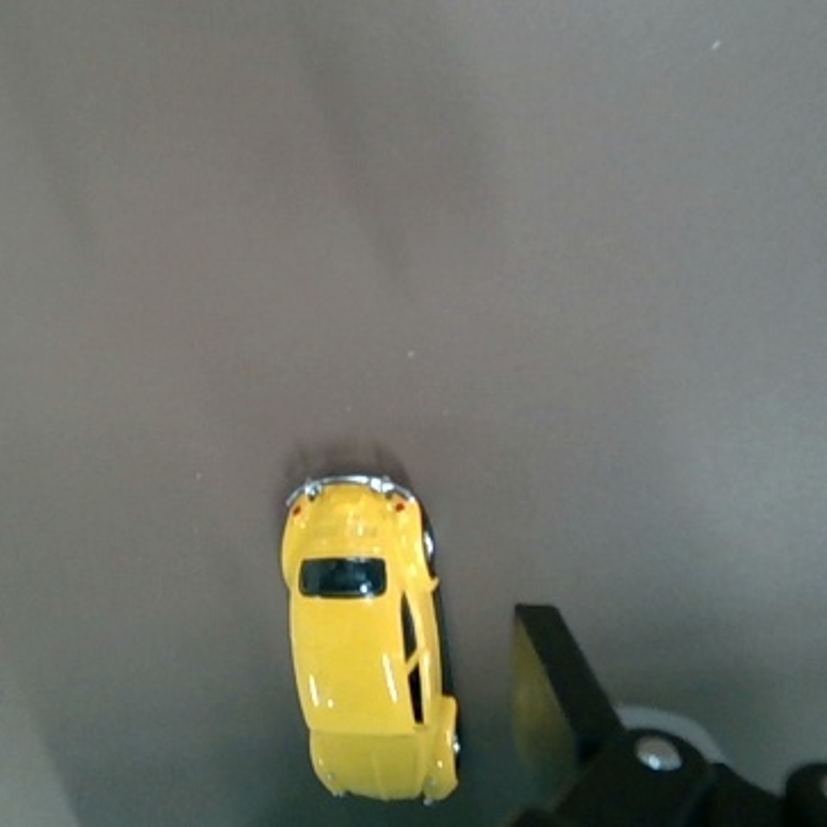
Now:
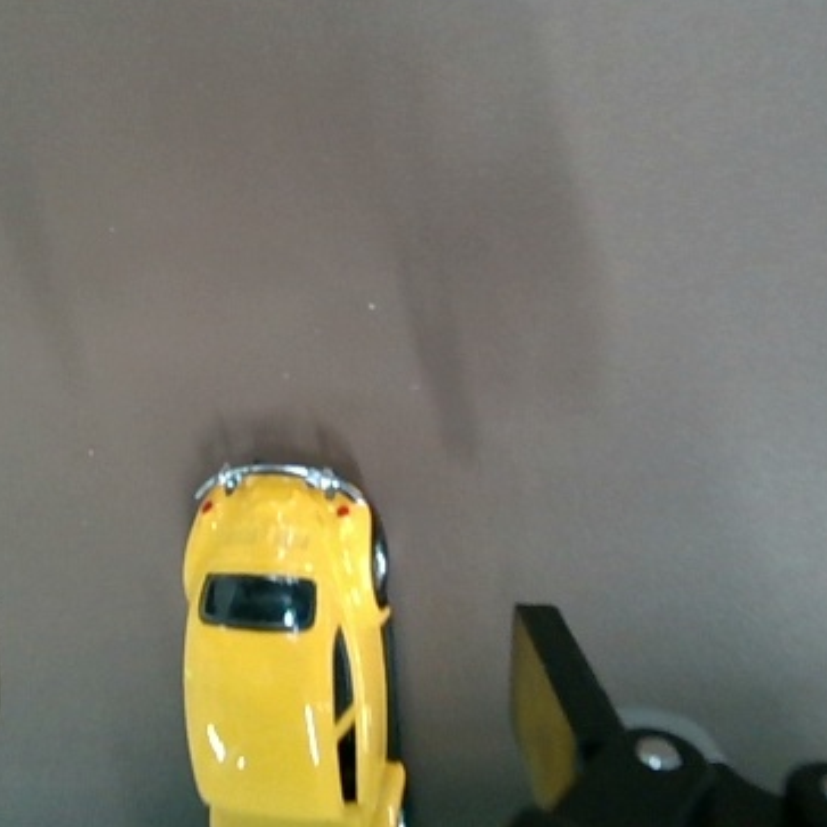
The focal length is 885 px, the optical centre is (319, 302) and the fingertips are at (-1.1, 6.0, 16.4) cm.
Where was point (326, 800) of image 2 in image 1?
[402, 721]
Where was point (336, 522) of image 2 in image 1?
[394, 516]
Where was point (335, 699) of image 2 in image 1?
[404, 647]
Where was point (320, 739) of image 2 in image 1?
[394, 678]
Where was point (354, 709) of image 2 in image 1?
[417, 654]
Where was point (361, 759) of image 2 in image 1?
[424, 692]
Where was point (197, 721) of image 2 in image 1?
[302, 673]
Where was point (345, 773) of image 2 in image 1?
[414, 701]
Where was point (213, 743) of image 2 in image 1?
[312, 690]
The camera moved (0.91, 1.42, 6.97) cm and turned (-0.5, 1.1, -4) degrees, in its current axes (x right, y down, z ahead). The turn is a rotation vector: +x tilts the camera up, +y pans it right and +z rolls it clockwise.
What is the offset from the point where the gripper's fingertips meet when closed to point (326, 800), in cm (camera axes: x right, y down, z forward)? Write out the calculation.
In image 1: (402, 721)
Lens distortion: small
Without the rotation = (402, 721) rotated by (0.5, -1.1, 4) degrees = (356, 715)
Shift in y = 715 - 800 = -85 px
Pixels from centre = 715 - 302 = 413 px
Depth = (focal length * move down - pixels from centre * move ahead) / shift = (885 * 1.42 - 413 * 6.97) / (-85) = (1256.7 - 2878.61) / (-85) = -1621.91 / (-85) = 19.1 cm
Right of the camera ≈ 0.2 cm
Down from the camera ≈ 10.9 cm
Offset = (right, down, depth) - fingertips = (0.2, 10.9, 19.1) - (-1.1, 6.0, 16.4) = (1.3, 4.9, 2.7) cm
If I closed now, would that point be between the fingertips? no
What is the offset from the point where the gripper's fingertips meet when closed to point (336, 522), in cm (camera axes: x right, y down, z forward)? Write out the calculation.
In image 1: (394, 516)
Lens distortion: small
Without the rotation = (394, 516) rotated by (0.5, -1.1, 4) degrees = (362, 512)
Shift in x = 362 - 336 = 26 px
Pixels from centre = 362 - 319 = 43 px
Depth = (focal length * move right - pixels from centre * move ahead) / shift = (885 * 0.91 - 43 * 6.97) / 26 = (805.35 - 299.71) / 26 = 505.64 / 26 = 19.4 cm
Right of the camera = (x - centre x) * depth / focal length = (336 - 319) * 19.4 / 885 = 0.4 cm
Down from the camera = (y - centre y) * depth / focal length = (522 - 302) * 19.4 / 885 = 4.8 cm
Offset = (right, down, depth) - fingertips = (0.4, 4.8, 19.4) - (-1.1, 6.0, 16.4) = (1.5, -1.2, 3.0) cm
If I closed now, would that point be between the fingertips? no
